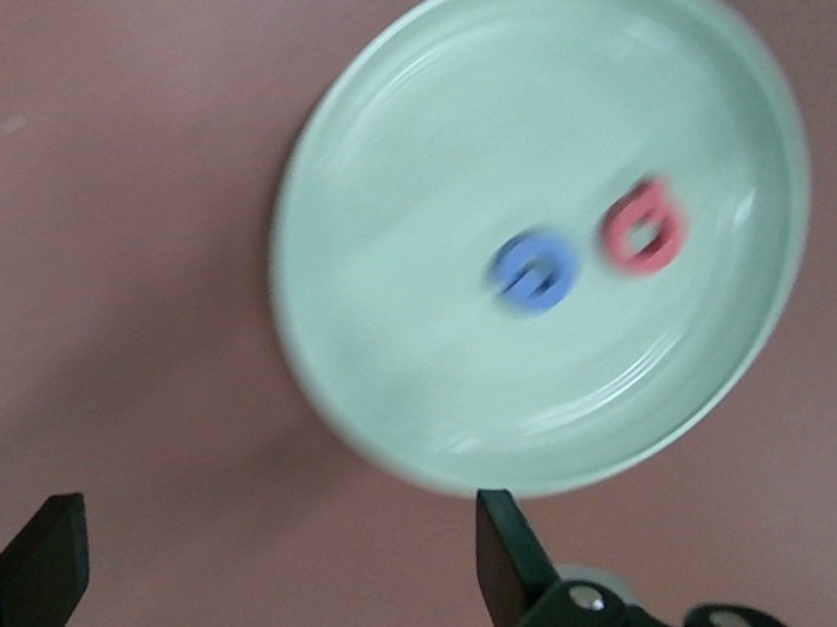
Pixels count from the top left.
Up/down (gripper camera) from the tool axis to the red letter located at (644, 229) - up
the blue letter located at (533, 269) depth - 26 centimetres
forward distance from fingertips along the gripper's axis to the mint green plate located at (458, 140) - 9 centimetres
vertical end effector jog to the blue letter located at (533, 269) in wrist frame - up: 5 centimetres
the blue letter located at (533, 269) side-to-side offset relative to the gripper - right: 9 centimetres
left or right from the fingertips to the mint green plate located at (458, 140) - right
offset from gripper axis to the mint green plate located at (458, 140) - right: 6 centimetres, up: 9 centimetres
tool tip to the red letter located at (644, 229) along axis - 10 centimetres
